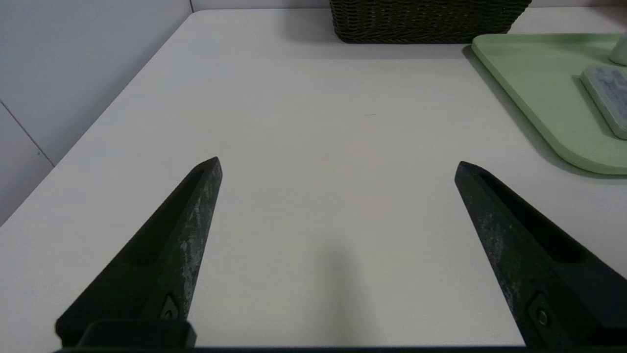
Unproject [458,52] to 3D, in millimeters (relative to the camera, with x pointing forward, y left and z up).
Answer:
(410, -190, 166)

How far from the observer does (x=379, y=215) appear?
21.9cm

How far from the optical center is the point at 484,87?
34.5 centimetres

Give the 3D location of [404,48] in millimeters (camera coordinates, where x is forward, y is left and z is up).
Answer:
(421, -122, 174)

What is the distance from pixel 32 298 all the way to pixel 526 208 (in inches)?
9.74

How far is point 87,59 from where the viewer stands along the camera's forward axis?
318mm

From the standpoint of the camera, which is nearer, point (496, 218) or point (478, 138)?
point (496, 218)

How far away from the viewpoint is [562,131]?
0.926ft

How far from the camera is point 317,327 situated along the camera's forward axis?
0.17m

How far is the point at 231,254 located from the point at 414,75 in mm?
290

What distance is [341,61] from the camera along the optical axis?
0.40 metres

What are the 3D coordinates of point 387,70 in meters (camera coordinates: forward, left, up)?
(0.377, -0.089, 0.130)

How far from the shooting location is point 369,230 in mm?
210

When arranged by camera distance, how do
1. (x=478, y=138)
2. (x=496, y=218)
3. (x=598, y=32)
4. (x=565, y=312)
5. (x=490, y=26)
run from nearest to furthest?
(x=565, y=312)
(x=496, y=218)
(x=478, y=138)
(x=490, y=26)
(x=598, y=32)

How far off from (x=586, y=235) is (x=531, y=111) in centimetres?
13.6

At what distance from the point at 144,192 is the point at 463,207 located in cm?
23.5

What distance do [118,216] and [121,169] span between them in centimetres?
5.2

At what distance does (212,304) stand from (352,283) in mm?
80

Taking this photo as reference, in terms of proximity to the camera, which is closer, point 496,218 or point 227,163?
point 496,218

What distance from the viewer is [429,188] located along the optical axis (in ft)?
0.78

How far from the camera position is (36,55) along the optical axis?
10.29 inches

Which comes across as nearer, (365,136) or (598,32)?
(365,136)

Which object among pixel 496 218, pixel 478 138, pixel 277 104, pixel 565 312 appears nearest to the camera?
pixel 565 312
